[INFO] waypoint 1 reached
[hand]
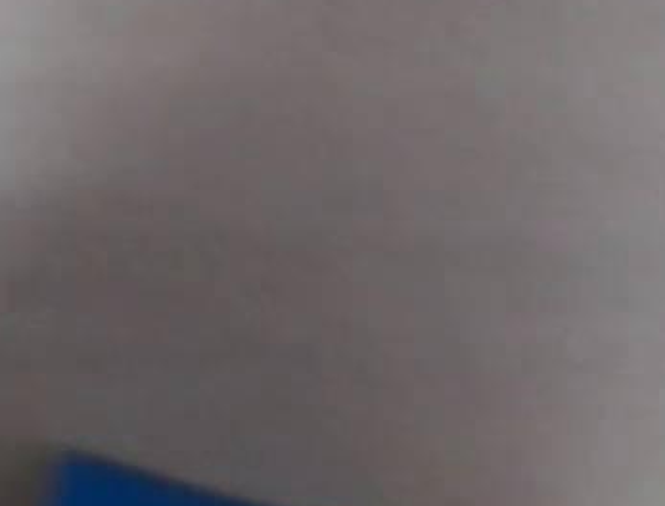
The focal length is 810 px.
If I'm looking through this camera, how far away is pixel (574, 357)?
~6.9 centimeters
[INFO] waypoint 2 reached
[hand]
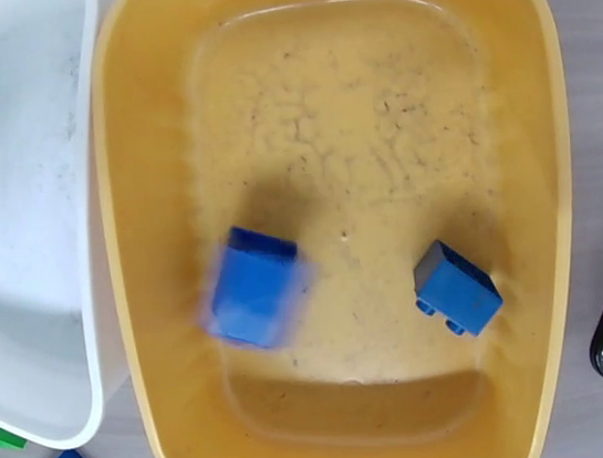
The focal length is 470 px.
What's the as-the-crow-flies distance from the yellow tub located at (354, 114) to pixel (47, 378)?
~22.7 centimeters
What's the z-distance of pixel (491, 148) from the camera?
~19.0 centimeters
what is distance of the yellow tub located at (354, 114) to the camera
~20.0 centimeters
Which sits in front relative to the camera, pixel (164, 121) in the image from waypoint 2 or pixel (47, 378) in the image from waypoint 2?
Pixel (164, 121) in the image from waypoint 2
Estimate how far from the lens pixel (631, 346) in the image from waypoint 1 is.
~6.9 centimeters
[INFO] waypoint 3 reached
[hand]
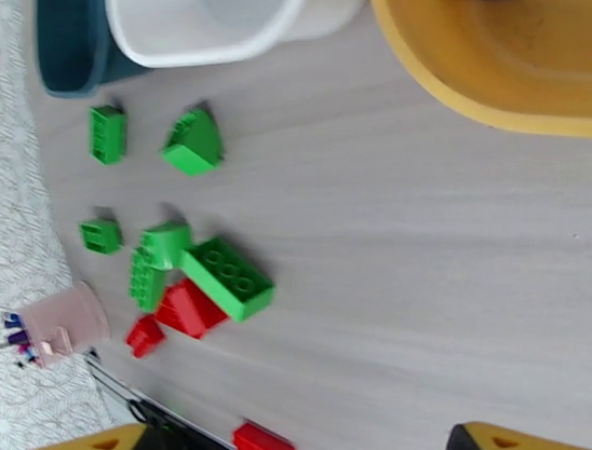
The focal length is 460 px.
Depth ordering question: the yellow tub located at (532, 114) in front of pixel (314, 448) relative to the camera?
Yes
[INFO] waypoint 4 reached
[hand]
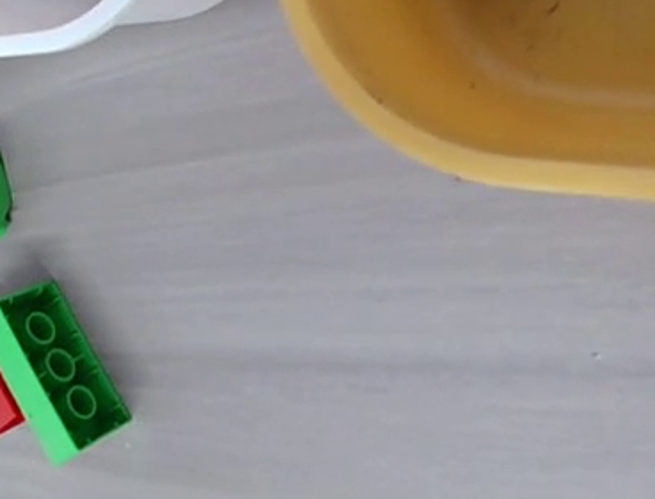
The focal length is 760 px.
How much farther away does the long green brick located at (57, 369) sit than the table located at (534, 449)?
~6.0 centimeters
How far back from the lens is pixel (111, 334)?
~27.2 centimeters
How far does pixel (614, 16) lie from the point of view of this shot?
~17.1 centimeters
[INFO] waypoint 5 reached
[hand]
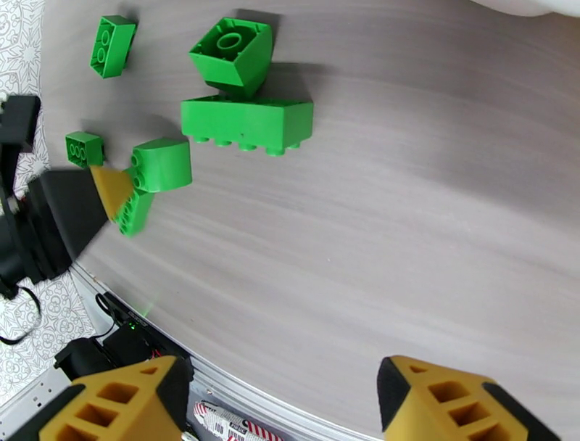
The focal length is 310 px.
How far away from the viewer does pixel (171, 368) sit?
~7.9 centimeters
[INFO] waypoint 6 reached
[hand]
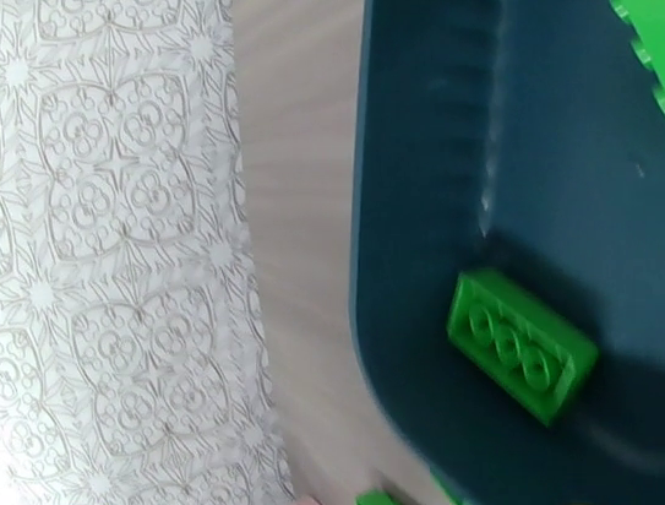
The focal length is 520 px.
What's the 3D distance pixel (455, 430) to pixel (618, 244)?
~9.8 centimeters
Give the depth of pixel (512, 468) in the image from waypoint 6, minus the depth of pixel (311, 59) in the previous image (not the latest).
4.2 centimeters
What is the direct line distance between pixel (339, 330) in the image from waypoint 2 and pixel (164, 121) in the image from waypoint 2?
~12.5 centimeters
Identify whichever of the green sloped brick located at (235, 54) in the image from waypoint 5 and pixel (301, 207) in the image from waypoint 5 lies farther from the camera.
Pixel (301, 207) in the image from waypoint 5
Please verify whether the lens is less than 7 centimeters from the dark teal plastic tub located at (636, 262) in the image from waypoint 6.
No
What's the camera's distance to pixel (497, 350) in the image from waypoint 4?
~20.6 centimeters
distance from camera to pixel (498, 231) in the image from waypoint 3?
~19.5 centimeters
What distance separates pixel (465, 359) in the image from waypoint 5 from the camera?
~15.8 centimeters
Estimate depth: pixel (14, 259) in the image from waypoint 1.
~5.8 centimeters
